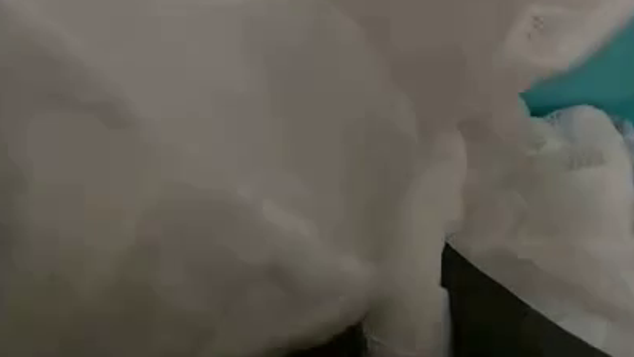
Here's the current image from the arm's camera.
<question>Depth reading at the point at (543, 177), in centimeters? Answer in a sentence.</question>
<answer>The camera sees the point at (543, 177) at a depth of 11.6cm.</answer>
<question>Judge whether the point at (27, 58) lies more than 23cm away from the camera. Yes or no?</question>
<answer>No.</answer>
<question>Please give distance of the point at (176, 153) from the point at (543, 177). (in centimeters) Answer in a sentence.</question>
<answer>Measured in 3D, the distance from the point at (176, 153) to the point at (543, 177) is 8.1cm.</answer>
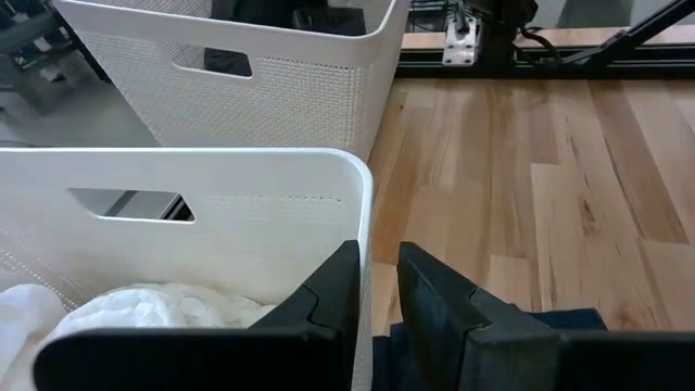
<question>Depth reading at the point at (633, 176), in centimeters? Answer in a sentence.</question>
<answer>The camera sees the point at (633, 176) at a depth of 39.2cm.</answer>
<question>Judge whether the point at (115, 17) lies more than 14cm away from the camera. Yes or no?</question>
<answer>Yes.</answer>
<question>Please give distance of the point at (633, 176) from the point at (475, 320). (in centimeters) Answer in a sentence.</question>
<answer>Measured in 3D, the distance from the point at (633, 176) to the point at (475, 320) is 44.8cm.</answer>
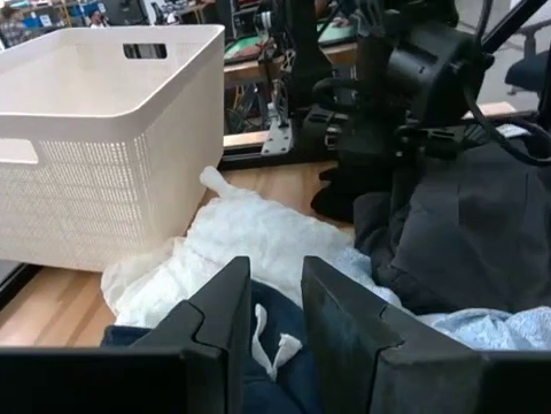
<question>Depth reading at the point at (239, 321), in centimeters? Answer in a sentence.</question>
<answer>The camera sees the point at (239, 321) at a depth of 6.6cm.</answer>
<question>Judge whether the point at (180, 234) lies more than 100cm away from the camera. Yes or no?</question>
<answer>No.</answer>
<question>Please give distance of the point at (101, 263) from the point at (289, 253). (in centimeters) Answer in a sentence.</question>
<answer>Measured in 3D, the distance from the point at (101, 263) to the point at (289, 253) is 24.4cm.</answer>
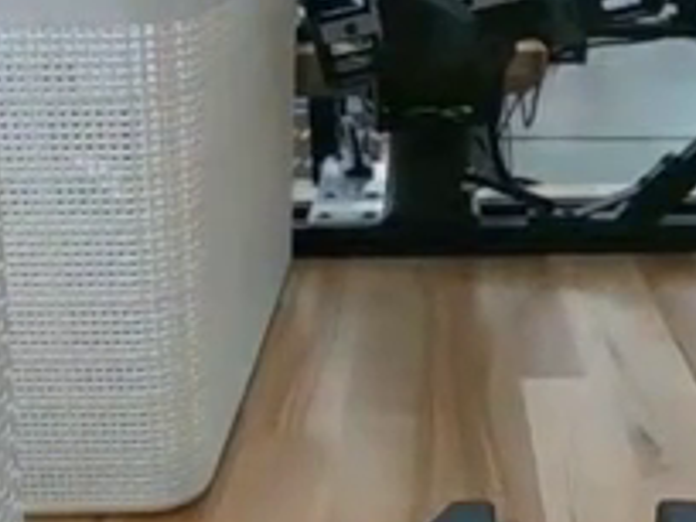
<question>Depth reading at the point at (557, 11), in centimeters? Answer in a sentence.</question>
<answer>The camera sees the point at (557, 11) at a depth of 57.9cm.</answer>
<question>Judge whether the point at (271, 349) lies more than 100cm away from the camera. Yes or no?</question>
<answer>No.</answer>
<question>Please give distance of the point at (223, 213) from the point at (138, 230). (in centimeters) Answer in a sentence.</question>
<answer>Measured in 3D, the distance from the point at (223, 213) to the point at (138, 230) is 6.0cm.</answer>
